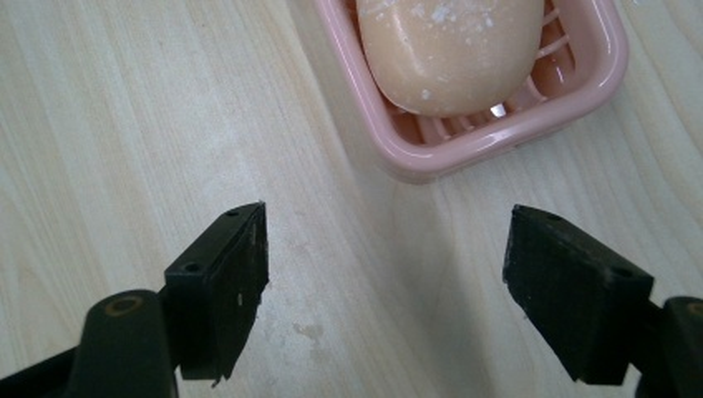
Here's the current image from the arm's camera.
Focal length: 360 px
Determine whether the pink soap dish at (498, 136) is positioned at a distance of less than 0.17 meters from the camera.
yep

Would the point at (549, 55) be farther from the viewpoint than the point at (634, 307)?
yep

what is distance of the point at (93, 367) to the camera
about 0.050 meters

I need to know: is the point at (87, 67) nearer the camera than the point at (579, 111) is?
nope

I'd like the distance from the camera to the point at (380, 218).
about 0.148 meters

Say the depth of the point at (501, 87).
about 0.107 meters

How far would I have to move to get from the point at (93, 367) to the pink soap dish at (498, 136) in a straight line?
about 0.111 meters

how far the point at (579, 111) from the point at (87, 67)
about 0.202 meters

